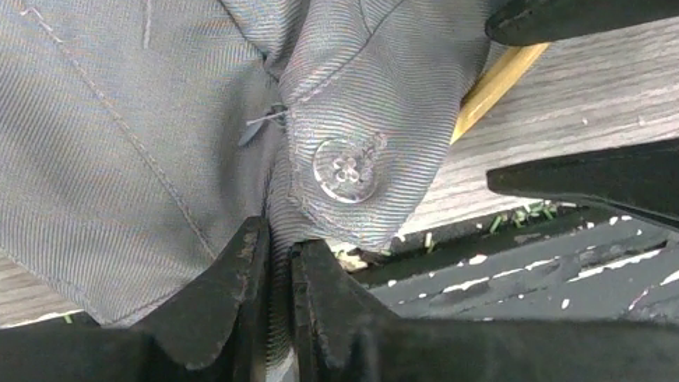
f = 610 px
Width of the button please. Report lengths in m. 0.013 meters.
